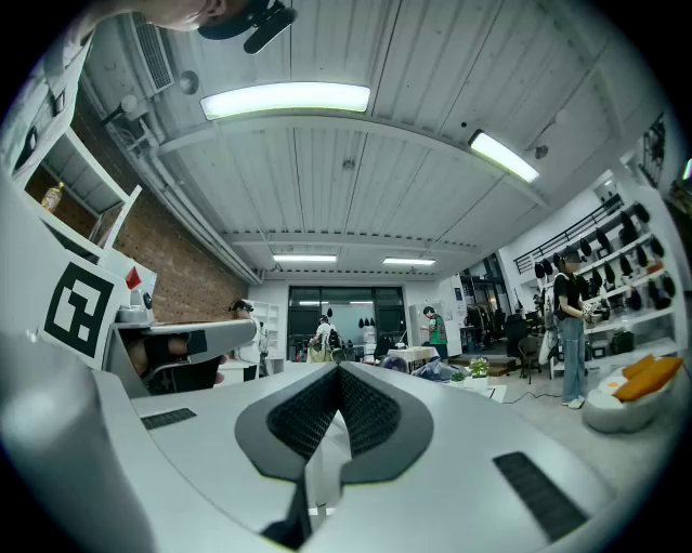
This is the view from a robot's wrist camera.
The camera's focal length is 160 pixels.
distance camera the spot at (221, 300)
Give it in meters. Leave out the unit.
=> 2.879
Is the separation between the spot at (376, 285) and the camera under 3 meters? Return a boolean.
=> False
